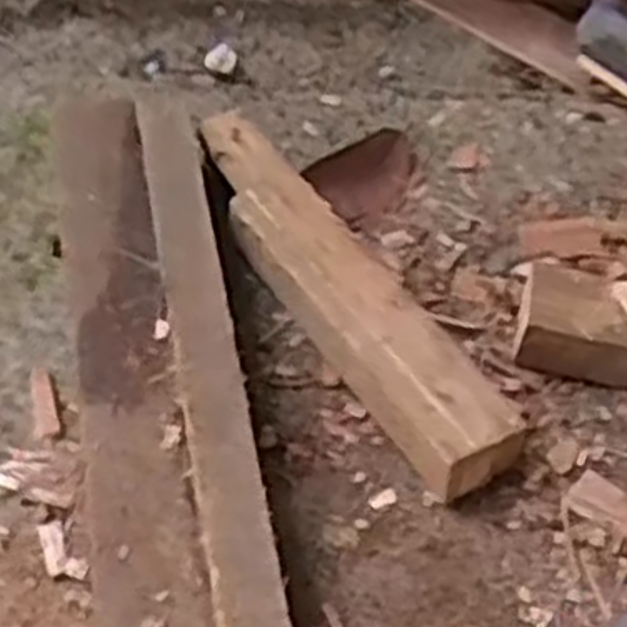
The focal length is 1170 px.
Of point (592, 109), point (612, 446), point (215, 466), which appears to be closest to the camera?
point (215, 466)

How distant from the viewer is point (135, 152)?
84.0cm

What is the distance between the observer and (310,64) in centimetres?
101.6

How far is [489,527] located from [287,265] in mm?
220

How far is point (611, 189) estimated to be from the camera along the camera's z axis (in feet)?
2.94

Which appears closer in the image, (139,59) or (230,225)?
(230,225)

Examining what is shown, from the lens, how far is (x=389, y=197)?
874 mm

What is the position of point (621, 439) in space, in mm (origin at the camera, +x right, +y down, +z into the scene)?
(197, 80, 736)

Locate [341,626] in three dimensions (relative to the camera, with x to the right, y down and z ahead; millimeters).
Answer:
(15, 176, 643)

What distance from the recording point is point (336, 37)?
40.56 inches

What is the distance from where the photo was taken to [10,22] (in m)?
1.06

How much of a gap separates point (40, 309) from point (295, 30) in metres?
0.37

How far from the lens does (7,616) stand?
25.47 inches

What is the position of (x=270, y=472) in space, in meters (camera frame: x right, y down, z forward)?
(-0.026, 0.098, 0.709)

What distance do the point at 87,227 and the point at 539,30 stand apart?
453 mm

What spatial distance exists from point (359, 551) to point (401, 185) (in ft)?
1.03

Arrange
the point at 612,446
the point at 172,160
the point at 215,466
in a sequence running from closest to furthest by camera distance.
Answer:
the point at 215,466 < the point at 612,446 < the point at 172,160

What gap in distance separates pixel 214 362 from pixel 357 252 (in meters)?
0.14

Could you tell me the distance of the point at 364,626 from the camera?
64.2cm

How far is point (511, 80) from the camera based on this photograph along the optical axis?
3.260ft

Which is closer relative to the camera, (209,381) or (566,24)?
(209,381)

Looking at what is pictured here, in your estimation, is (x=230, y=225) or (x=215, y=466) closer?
(x=215, y=466)

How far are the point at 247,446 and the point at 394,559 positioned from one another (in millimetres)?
109
